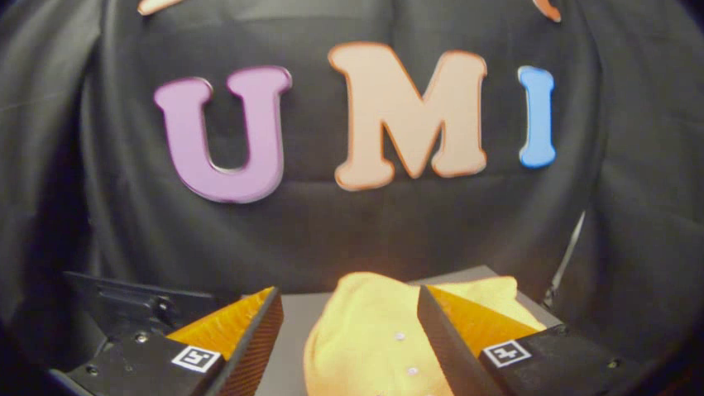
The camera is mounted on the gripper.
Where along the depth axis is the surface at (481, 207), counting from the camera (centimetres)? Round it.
Its depth is about 59 cm.

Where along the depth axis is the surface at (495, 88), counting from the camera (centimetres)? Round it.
Its depth is about 50 cm.

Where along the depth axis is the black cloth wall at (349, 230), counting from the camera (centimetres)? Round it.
Its depth is about 58 cm.

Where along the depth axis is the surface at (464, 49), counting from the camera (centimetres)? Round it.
Its depth is about 47 cm.

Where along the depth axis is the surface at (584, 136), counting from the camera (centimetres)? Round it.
Its depth is about 57 cm.

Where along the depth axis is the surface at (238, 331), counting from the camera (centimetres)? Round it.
Its depth is about 9 cm.

